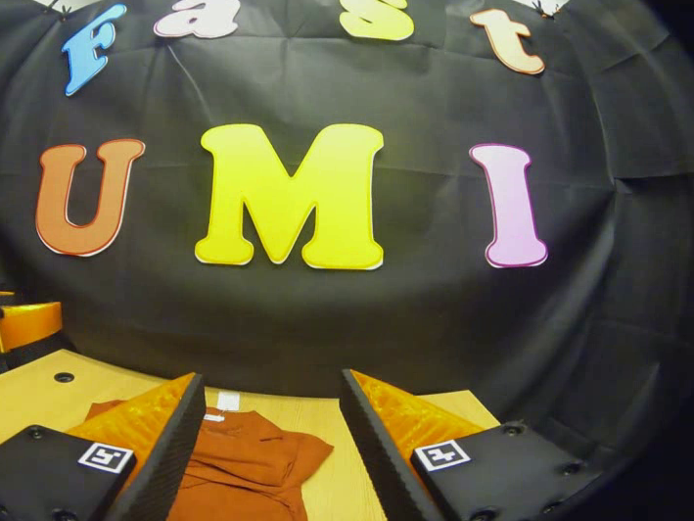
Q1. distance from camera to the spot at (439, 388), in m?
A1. Around 0.684 m.

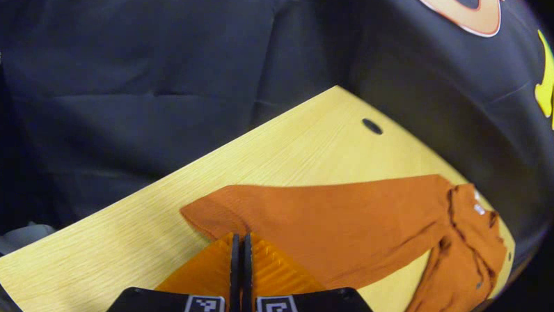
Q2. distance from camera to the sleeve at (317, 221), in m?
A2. Around 0.219 m.

